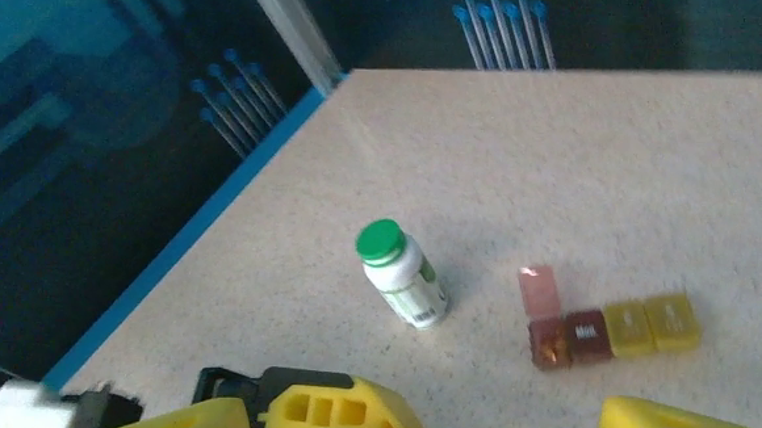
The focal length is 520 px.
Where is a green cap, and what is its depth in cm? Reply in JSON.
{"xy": [381, 243], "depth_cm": 40.7}
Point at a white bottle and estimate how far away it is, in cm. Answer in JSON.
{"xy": [396, 265], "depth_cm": 41.1}
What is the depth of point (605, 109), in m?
0.560
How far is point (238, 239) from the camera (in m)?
0.688
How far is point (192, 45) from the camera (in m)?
0.745
